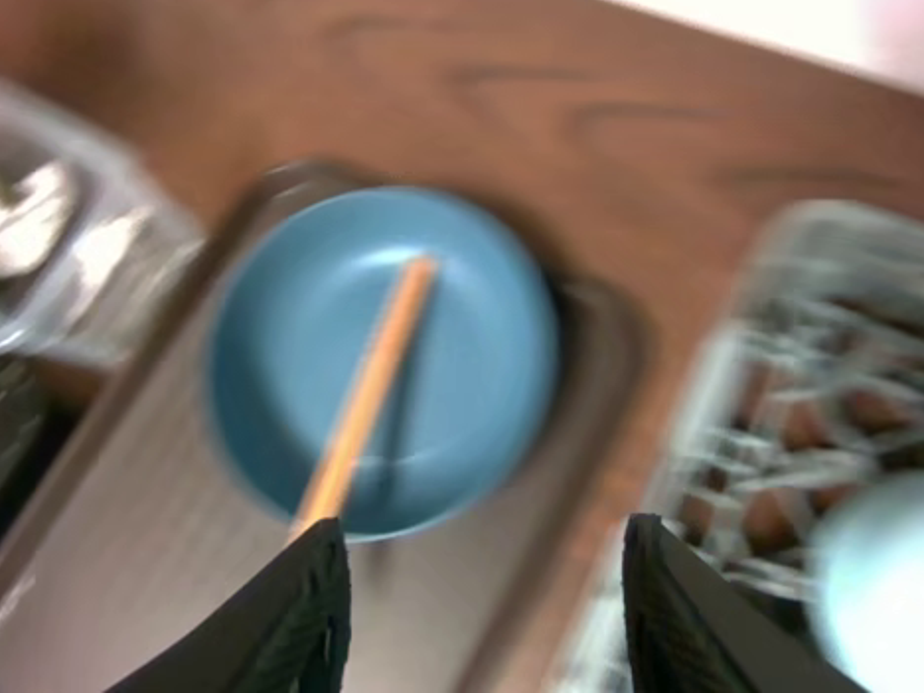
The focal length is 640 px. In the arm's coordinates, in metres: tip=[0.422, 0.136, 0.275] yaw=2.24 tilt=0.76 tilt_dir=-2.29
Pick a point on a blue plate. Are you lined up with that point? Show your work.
Blue plate: at (466, 405)
Going straight down, the gripper lands at: (559, 550)
Error right in the image ≈ -0.052 m
Error up in the image ≈ 0.083 m
Image right, in the arm's axes = (cos(yaw), sin(yaw)) = (cos(2.24), sin(2.24)) = (-0.620, 0.784)
Image up, in the arm's axes = (-sin(yaw), cos(yaw)) = (-0.784, -0.620)
Move = error right × image right + error up × image up = -0.052 × (-0.620, 0.784) + 0.083 × (-0.784, -0.620) = (-0.033, -0.092) m
Goal = tip + move = (0.422, 0.136) + (-0.033, -0.092) = (0.389, 0.044) m
Length of the move = √((-0.033)² + (-0.092)²) = 0.098 m
Lined up (within 0.02 m)? 0.098 ≥ 0.02, so no
